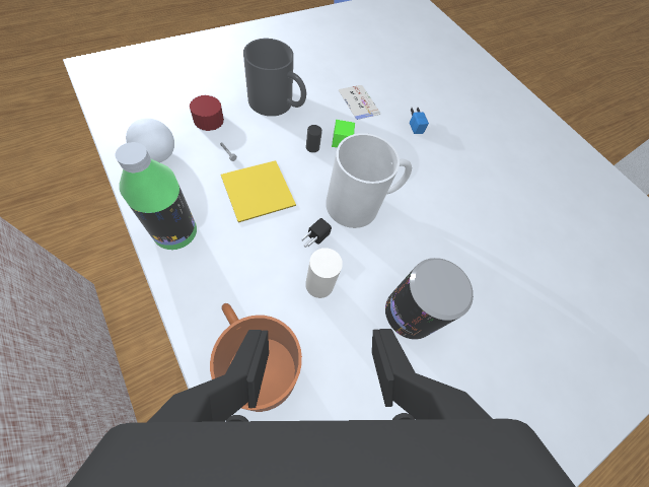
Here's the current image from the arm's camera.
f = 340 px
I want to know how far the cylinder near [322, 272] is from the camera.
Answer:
406 millimeters.
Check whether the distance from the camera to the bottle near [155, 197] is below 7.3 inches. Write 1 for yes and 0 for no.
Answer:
0
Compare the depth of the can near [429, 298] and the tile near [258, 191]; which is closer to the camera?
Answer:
The can.
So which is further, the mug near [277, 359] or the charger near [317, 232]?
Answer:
The charger.
